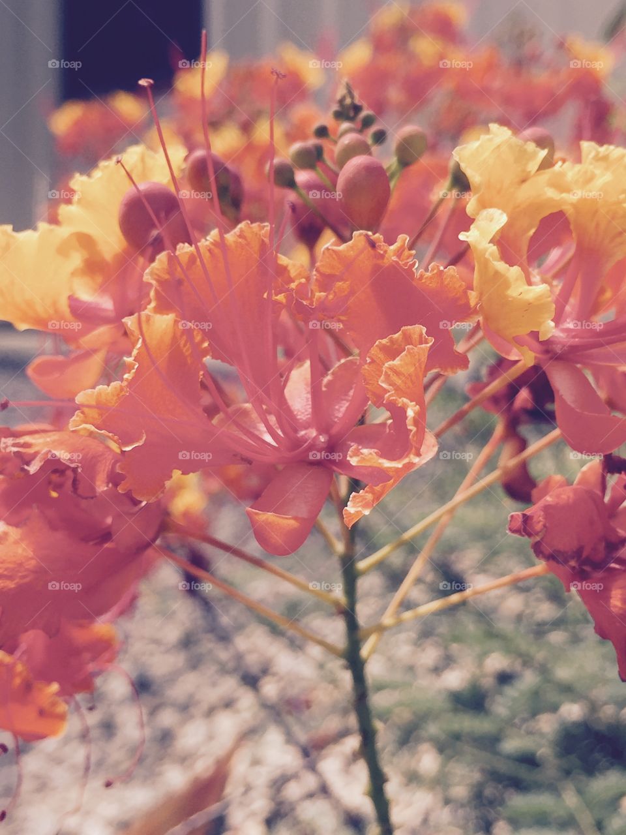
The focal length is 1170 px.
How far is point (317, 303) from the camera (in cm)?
14.1
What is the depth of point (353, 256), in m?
0.140
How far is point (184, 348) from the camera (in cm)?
14.4
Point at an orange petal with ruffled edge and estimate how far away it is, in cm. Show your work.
Location: (405, 413)
Edges: (351, 525), (413, 327)
Apparent span = √((413 - 351)² + (525 - 327)²) = 207 px
Real span ≈ 2.4 cm
Distance = focal length × real span / apparent span = 1170 × 2.4 / 207 = 13.6 cm
